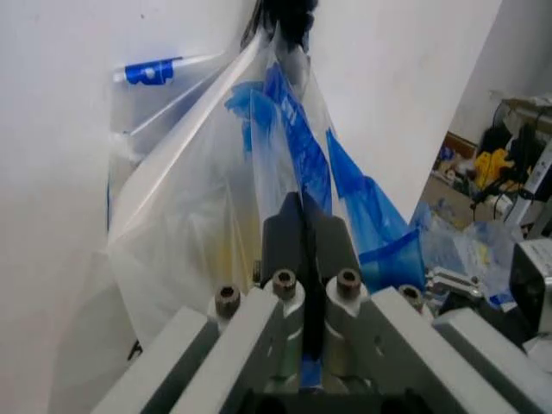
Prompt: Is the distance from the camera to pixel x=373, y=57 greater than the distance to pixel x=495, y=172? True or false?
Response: False.

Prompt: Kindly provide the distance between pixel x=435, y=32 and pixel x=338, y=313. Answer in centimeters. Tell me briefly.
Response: 52.5 cm

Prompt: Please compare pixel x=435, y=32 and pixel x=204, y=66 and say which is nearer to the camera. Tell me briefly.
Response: The closer one is pixel x=204, y=66.

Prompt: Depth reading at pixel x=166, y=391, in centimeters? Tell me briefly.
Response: Pixel x=166, y=391 sits about 6.1 cm away.

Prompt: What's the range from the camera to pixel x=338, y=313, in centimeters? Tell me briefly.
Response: Around 8.0 cm.

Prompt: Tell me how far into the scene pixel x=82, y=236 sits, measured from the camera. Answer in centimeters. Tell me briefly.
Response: 28.2 cm.

